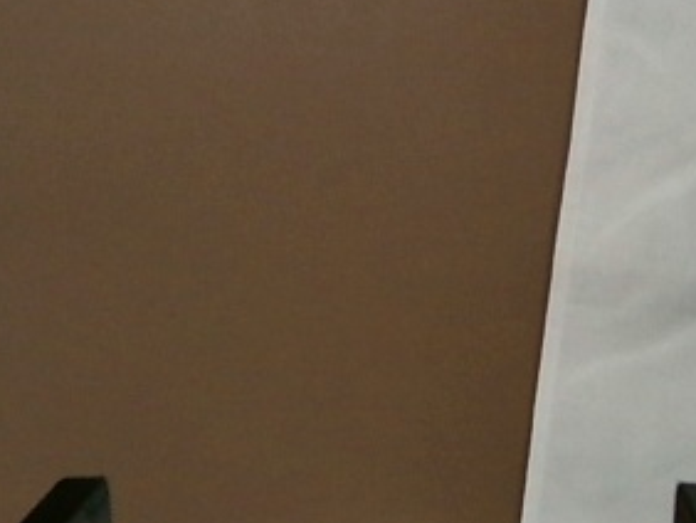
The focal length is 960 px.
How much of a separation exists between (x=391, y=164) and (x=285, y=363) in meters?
0.154

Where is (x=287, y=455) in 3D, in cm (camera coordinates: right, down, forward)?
(-3.9, 13.0, 67.1)

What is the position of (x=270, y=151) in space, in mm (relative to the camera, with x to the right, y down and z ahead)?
(-49, -72, 623)

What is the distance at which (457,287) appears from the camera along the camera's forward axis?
2.031 ft

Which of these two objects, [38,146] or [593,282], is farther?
[38,146]

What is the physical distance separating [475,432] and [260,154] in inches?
9.10

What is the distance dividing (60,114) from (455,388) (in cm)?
31.6

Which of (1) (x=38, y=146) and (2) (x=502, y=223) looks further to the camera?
(1) (x=38, y=146)

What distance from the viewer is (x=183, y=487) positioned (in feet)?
2.272

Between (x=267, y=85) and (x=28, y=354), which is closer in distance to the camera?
(x=267, y=85)

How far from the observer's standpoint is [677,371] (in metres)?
0.603

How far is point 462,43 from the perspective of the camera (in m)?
0.582

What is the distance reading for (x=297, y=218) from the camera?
630 millimetres

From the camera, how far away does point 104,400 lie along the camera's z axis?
0.688 meters

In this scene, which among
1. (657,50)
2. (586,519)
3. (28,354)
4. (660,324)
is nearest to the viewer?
(657,50)

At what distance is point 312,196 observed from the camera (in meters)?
0.624

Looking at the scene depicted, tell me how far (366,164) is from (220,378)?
17.9 centimetres

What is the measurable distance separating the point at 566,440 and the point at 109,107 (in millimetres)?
370

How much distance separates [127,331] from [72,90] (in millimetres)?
166

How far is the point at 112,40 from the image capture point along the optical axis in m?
0.626

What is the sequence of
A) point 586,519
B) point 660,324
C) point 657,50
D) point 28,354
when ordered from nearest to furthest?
point 657,50
point 660,324
point 586,519
point 28,354

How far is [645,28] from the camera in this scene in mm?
556

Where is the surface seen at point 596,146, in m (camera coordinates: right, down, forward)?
(0.154, -0.071, 0.579)
